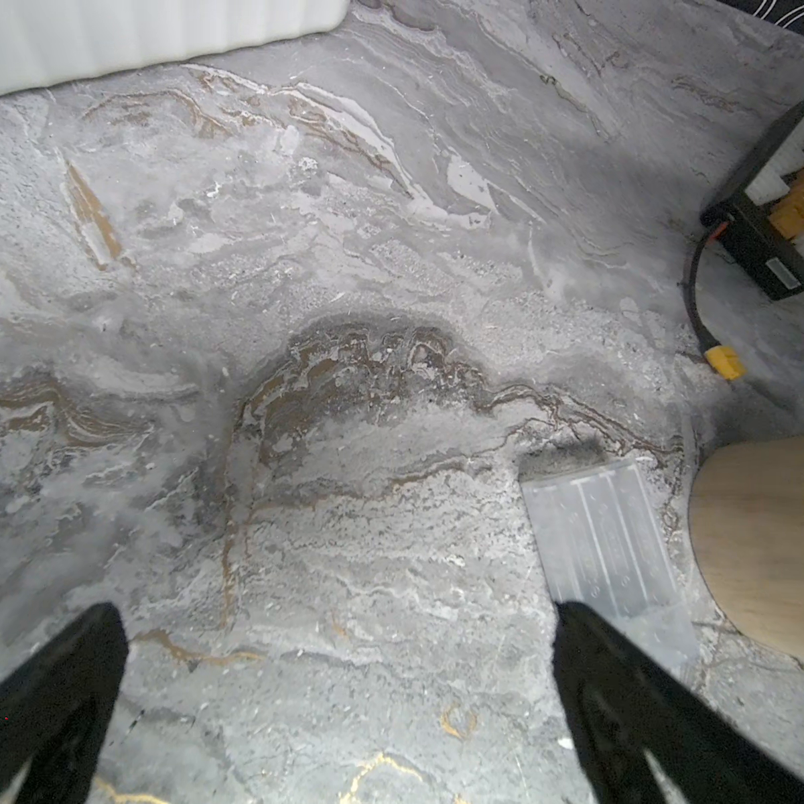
**Where's the black connector board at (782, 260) relative to you, gripper frame, all three ways, in centimeters? No need to be exact. Answer in a sentence.**
Shift 26 cm right, 3 cm up and 20 cm forward.

